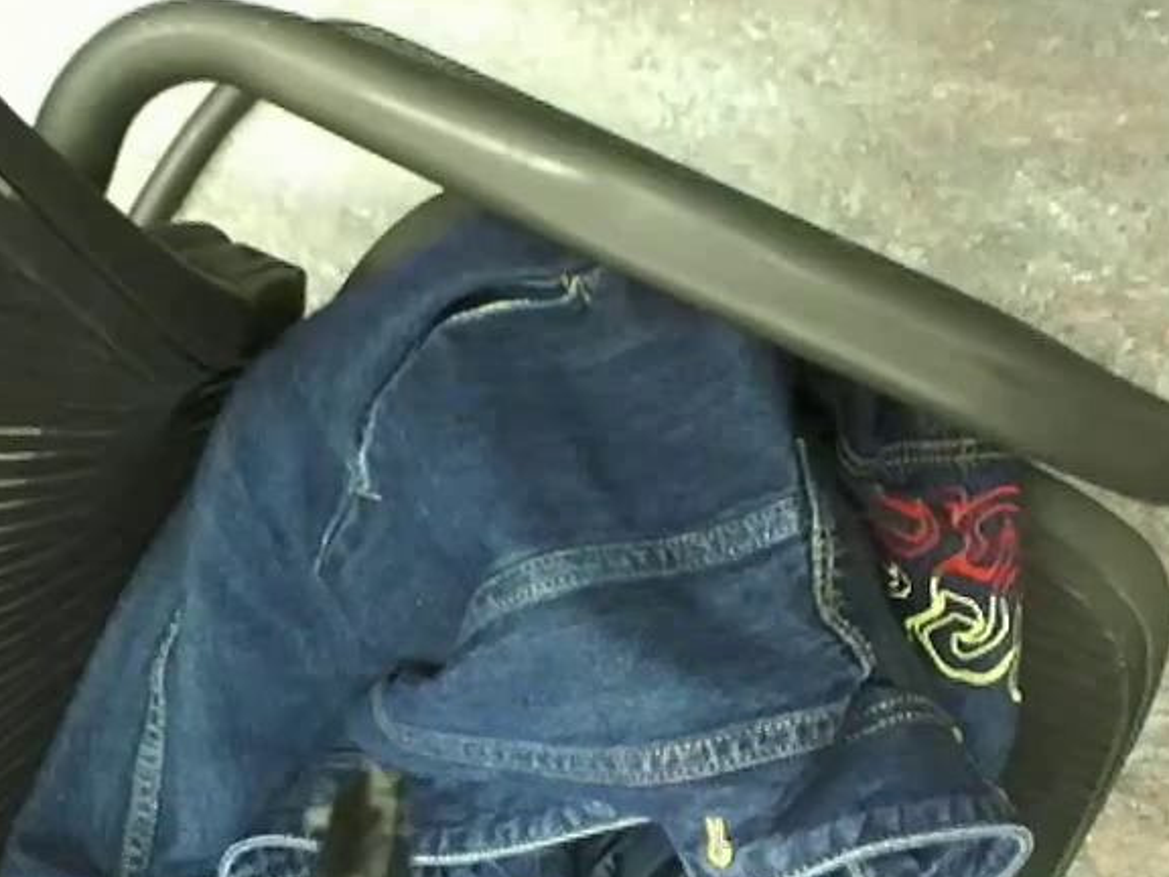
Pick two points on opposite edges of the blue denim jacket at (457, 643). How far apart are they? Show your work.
True size ~ 37.3 cm
Endpoints: (133, 582), (1004, 748)
Apparent size = sqrt((1004 - 133)**2 + (748 - 582)**2) = 887 px
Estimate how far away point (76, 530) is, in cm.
54.7
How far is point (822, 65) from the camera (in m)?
1.032
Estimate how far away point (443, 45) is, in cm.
104.7
